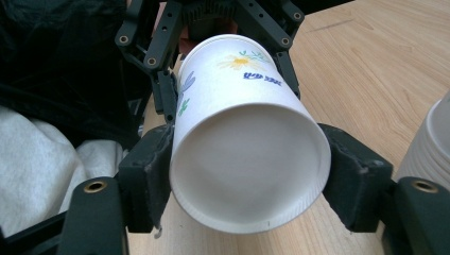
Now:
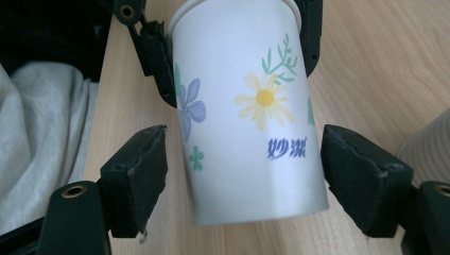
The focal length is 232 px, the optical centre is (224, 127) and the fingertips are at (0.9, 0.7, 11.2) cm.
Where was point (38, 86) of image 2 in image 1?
[93, 158]
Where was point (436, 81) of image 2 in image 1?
[411, 133]
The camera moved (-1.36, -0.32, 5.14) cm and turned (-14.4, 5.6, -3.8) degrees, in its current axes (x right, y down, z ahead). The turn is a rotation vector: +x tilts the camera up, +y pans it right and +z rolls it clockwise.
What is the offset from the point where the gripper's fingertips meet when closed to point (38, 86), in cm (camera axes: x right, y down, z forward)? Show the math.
Same point in image 1: (93, 158)
Lens distortion: small
Corrected for the turn = (93, 158) rotated by (14.4, -5.6, 3.8) degrees = (61, 89)
Shift in x = 61 - 38 = 23 px
Pixels from centre = 61 - 224 = -163 px
Depth = (focal length × move right - pixels from centre × move ahead) / shift = (232 × (-1.36) - (-163) × 5.14) / 23 = (-315.52 - (-837.82)) / 23 = 522.3 / 23 = 22.7 cm
Right of the camera ≈ -18.4 cm
Down from the camera ≈ -4.0 cm
Offset = (right, down, depth) - fingertips = (-18.4, -4.0, 22.7) - (0.9, 0.7, 11.2) = (-19.3, -4.7, 11.5) cm
Between the fingers? no
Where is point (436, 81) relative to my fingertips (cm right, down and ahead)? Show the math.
Same point in image 1: (411, 133)
Lens distortion: small
Corrected for the turn = (411, 133) rotated by (14.4, -5.6, 3.8) degrees = (380, 87)
Shift in x = 380 - 436 = -56 px
Pixels from centre = 380 - 224 = 156 px
Depth = (focal length × move right - pixels from centre × move ahead) / shift = (232 × (-1.36) - 156 × 5.14) / (-56) = (-315.52 - 801.84) / (-56) = -1117.36 / (-56) = 20.0 cm
Right of the camera ≈ 18.5 cm
Down from the camera ≈ -4.0 cm
Offset = (right, down, depth) - fingertips = (18.5, -4.0, 20.0) - (0.9, 0.7, 11.2) = (17.6, -4.7, 8.8) cm
Between the fingers? no
